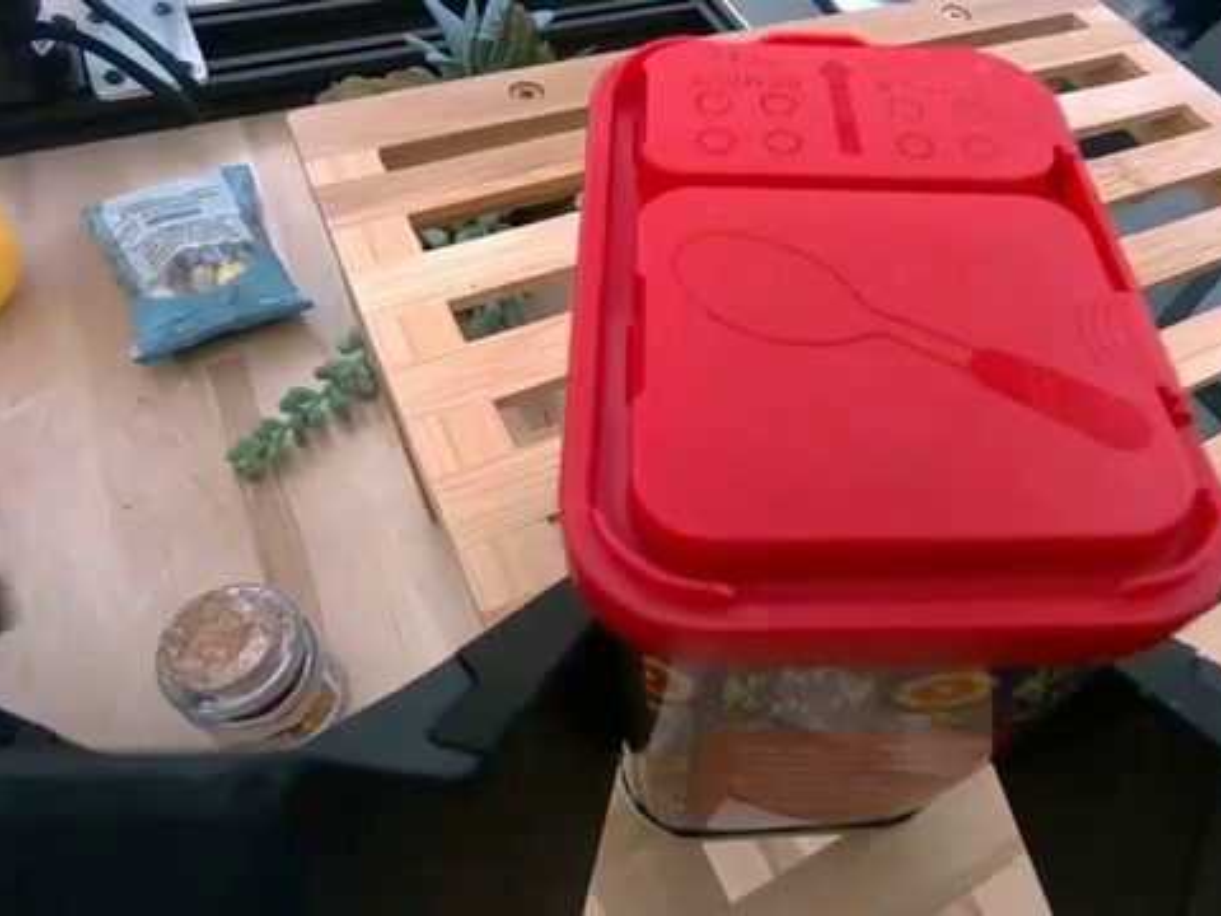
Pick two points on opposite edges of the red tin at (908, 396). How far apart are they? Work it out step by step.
Physical size: about 5.1 cm
Edge pixels: (560, 490), (1155, 331)
Size in the image = sqrt((1155 - 560)^2 + (490 - 331)^2) = 616 px
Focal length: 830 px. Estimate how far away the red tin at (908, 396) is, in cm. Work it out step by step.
Distance = focal length * physical size / size in the image = 830 * 5.1 / 616 = 6.9 cm
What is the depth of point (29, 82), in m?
0.382
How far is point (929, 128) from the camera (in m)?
0.082
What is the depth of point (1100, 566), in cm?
6.1
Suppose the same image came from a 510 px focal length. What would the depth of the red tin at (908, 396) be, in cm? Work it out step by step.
Distance = focal length * physical size / size in the image = 510 * 5.1 / 616 = 4.2 cm
